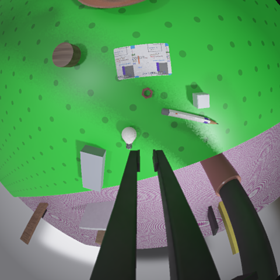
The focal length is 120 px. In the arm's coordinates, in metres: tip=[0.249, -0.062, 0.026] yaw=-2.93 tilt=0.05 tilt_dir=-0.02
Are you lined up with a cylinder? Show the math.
Cylinder: pixel (66, 55)
Going straight down, the gripper lands at: (145, 118)
Offset right in the picture ≈ -0.120 m
Offset up in the picture ≈ 0.119 m
Picture right, in the arm's axes = (cos(yaw), sin(yaw)) = (cos(-2.93), sin(-2.93)) = (-0.978, -0.210)
Picture up, in the arm's axes = (-sin(yaw), cos(yaw)) = (0.210, -0.978)
Move = offset right × picture right + offset up × picture up = -0.120 × (-0.978, -0.210) + 0.119 × (0.210, -0.978) = (0.142, -0.091) m
Target = tip + move = (0.249, -0.062) + (0.142, -0.091) = (0.391, -0.153) m
Length of the move = √(0.142² + (-0.091)²) = 0.169 m
Lined up (within 0.02 m)? 0.169 ≥ 0.02, so no
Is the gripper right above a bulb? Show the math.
Bulb: pixel (129, 136)
Going straight down, the gripper lands at: (145, 118)
Offset right in the picture ≈ -0.026 m
Offset up in the picture ≈ -0.023 m
Picture right, in the arm's axes = (cos(yaw), sin(yaw)) = (cos(-2.93), sin(-2.93)) = (-0.978, -0.210)
Picture up, in the arm's axes = (-sin(yaw), cos(yaw)) = (0.210, -0.978)
Move = offset right × picture right + offset up × picture up = -0.026 × (-0.978, -0.210) + (-0.023) × (0.210, -0.978) = (0.021, 0.028) m
Target = tip + move = (0.249, -0.062) + (0.021, 0.028) = (0.270, -0.034) m
Length of the move = √(0.021² + 0.028²) = 0.035 m
Lined up (within 0.02 m)? 0.035 ≥ 0.02, so no
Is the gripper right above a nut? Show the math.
Nut: pixel (147, 96)
Going straight down, the gripper lands at: (145, 118)
Offset right in the picture ≈ 0.002 m
Offset up in the picture ≈ 0.039 m
Picture right, in the arm's axes = (cos(yaw), sin(yaw)) = (cos(-2.93), sin(-2.93)) = (-0.978, -0.210)
Picture up, in the arm's axes = (-sin(yaw), cos(yaw)) = (0.210, -0.978)
Move = offset right × picture right + offset up × picture up = 0.002 × (-0.978, -0.210) + 0.039 × (0.210, -0.978) = (0.006, -0.039) m
Target = tip + move = (0.249, -0.062) + (0.006, -0.039) = (0.255, -0.101) m
Length of the move = √(0.006² + (-0.039)²) = 0.039 m
Lined up (within 0.02 m)? 0.039 ≥ 0.02, so no
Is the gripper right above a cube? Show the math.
Cube: pixel (201, 100)
Going straight down, the gripper lands at: (145, 118)
Offset right in the picture ≈ 0.087 m
Offset up in the picture ≈ 0.042 m
Picture right, in the arm's axes = (cos(yaw), sin(yaw)) = (cos(-2.93), sin(-2.93)) = (-0.978, -0.210)
Picture up, in the arm's axes = (-sin(yaw), cos(yaw)) = (0.210, -0.978)
Move = offset right × picture right + offset up × picture up = 0.087 × (-0.978, -0.210) + 0.042 × (0.210, -0.978) = (-0.076, -0.059) m
Target = tip + move = (0.249, -0.062) + (-0.076, -0.059) = (0.173, -0.121) m
Length of the move = √((-0.076)² + (-0.059)²) = 0.096 m
Lined up (within 0.02 m)? 0.096 ≥ 0.02, so no
